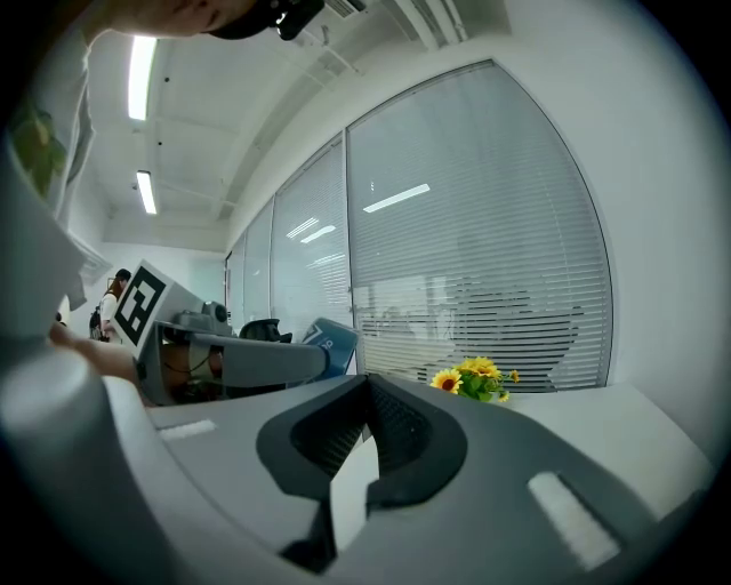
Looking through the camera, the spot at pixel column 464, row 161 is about 0.560 metres away.
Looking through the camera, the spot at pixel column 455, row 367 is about 0.435 metres away.
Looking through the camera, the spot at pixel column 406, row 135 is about 0.719 metres away.
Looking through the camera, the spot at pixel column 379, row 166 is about 0.817 metres away.
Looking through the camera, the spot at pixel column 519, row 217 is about 0.459 metres away.
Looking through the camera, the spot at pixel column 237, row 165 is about 2.040 metres away.
